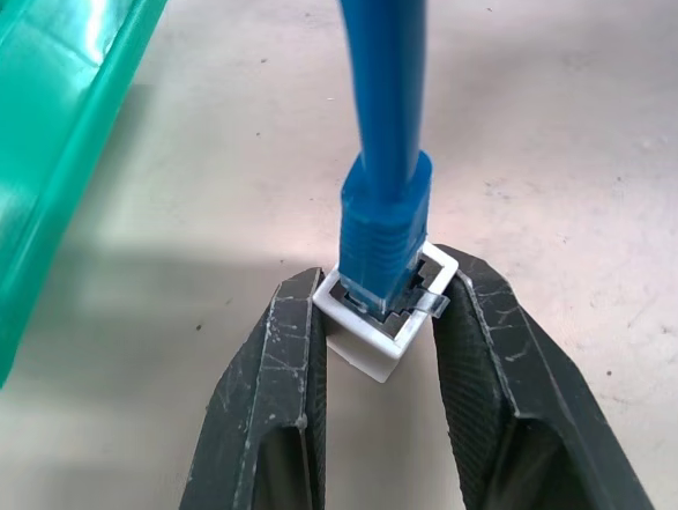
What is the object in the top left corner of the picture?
It's part of a shiny green plastic object, perhaps a tray or bin.
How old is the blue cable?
The photo can't show how old the cable is.
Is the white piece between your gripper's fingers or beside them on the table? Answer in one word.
Between
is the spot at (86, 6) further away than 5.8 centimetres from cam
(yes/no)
Yes.
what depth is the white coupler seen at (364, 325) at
It's about 7.9 centimetres away.
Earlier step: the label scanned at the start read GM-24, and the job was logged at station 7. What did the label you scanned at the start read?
It read GM-24.
